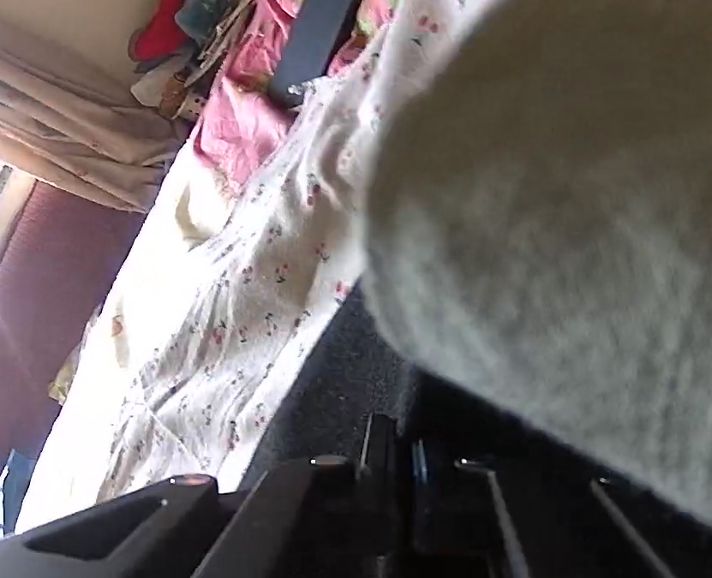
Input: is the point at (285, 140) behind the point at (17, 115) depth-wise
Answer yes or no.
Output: no
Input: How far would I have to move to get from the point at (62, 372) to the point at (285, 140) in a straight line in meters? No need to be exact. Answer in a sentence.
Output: That's roughly 1.7 meters.
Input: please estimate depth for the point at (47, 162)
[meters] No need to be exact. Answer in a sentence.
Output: It's about 1.8 meters away.
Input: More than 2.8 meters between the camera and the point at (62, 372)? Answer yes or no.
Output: no
